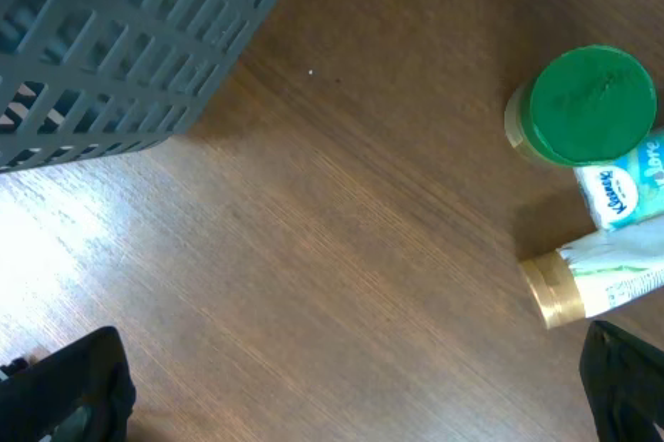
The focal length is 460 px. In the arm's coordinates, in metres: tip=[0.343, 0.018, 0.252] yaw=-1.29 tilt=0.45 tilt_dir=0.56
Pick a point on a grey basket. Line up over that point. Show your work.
Grey basket: at (79, 27)
Going straight down, the gripper lands at: (403, 224)
Error right in the picture ≈ -0.124 m
Error up in the picture ≈ 0.095 m
Picture right, in the arm's axes = (cos(yaw), sin(yaw)) = (cos(-1.29), sin(-1.29)) = (0.277, -0.961)
Picture up, in the arm's axes = (-sin(yaw), cos(yaw)) = (0.961, 0.277)
Move = error right × picture right + error up × picture up = -0.124 × (0.277, -0.961) + 0.095 × (0.961, 0.277) = (0.057, 0.145) m
Goal = tip + move = (0.343, 0.018) + (0.057, 0.145) = (0.400, 0.163) m
Distance to move = √(0.057² + 0.145²) = 0.156 m
Lined up before moving (within 0.02 m)? 0.156 ≥ 0.02, so no
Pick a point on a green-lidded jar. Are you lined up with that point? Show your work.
Green-lidded jar: at (582, 113)
Going straight down, the gripper lands at: (403, 224)
Error right in the picture ≈ 0.100 m
Error up in the picture ≈ 0.071 m
Picture right, in the arm's axes = (cos(yaw), sin(yaw)) = (cos(-1.29), sin(-1.29)) = (0.277, -0.961)
Picture up, in the arm's axes = (-sin(yaw), cos(yaw)) = (0.961, 0.277)
Move = error right × picture right + error up × picture up = 0.100 × (0.277, -0.961) + 0.071 × (0.961, 0.277) = (0.096, -0.076) m
Goal = tip + move = (0.343, 0.018) + (0.096, -0.076) = (0.439, -0.058) m
Distance to move = √(0.096² + (-0.076)²) = 0.122 m
Lined up (within 0.02 m)? 0.122 ≥ 0.02, so no
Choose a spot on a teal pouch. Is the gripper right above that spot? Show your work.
Teal pouch: at (659, 178)
Going straight down, the gripper lands at: (403, 224)
Error right in the picture ≈ 0.166 m
Error up in the picture ≈ 0.037 m
Picture right, in the arm's axes = (cos(yaw), sin(yaw)) = (cos(-1.29), sin(-1.29)) = (0.277, -0.961)
Picture up, in the arm's axes = (-sin(yaw), cos(yaw)) = (0.961, 0.277)
Move = error right × picture right + error up × picture up = 0.166 × (0.277, -0.961) + 0.037 × (0.961, 0.277) = (0.082, -0.149) m
Goal = tip + move = (0.343, 0.018) + (0.082, -0.149) = (0.425, -0.131) m
Distance to move = √(0.082² + (-0.149)²) = 0.170 m
Lined up (within 0.02 m)? 0.170 ≥ 0.02, so no
